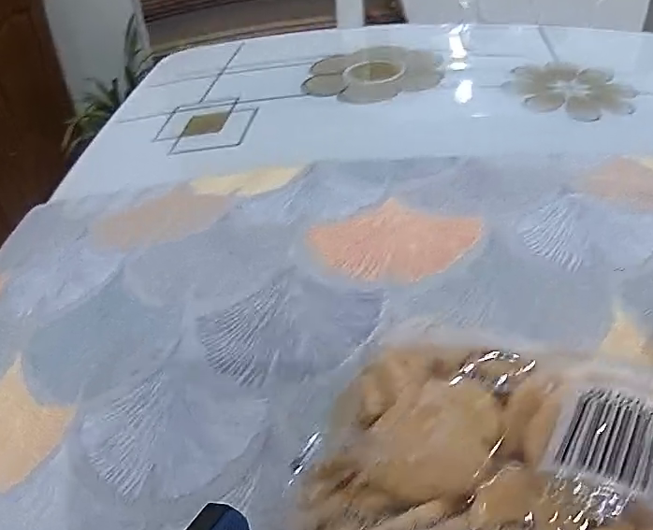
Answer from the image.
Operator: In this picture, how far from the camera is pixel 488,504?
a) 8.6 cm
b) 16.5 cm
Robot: a
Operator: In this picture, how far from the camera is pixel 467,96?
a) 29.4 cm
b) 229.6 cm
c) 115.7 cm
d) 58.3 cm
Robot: a
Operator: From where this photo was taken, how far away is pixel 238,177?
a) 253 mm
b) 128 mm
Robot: a
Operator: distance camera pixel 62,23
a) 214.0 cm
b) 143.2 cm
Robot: b
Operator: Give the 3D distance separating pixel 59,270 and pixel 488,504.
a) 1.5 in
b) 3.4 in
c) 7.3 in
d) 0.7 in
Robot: c
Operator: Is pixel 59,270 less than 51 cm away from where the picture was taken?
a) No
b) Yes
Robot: b
